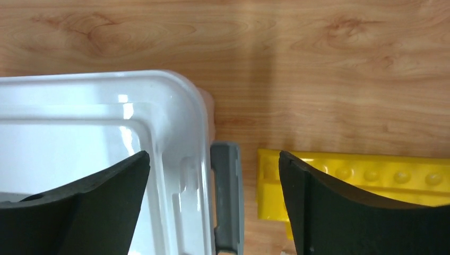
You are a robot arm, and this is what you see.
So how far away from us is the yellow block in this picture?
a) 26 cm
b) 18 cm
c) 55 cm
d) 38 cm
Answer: a
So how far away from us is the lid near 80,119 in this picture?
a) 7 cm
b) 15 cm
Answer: b
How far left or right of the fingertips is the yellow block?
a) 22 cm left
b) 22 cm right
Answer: b
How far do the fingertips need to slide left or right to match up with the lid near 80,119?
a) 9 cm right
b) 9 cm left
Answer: b
